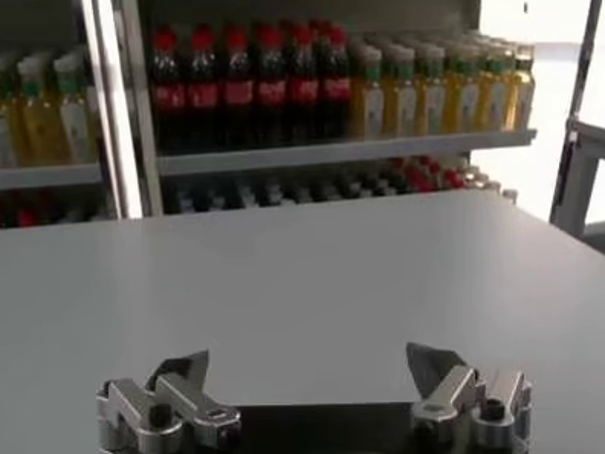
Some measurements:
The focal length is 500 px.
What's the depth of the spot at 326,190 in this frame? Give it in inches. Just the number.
50.8
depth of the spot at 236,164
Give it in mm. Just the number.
1075
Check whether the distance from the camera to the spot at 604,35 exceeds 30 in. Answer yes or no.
Yes.
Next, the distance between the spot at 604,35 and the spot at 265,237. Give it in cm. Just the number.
189.6
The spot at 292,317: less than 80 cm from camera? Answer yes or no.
Yes.
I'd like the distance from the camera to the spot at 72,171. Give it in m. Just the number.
1.000
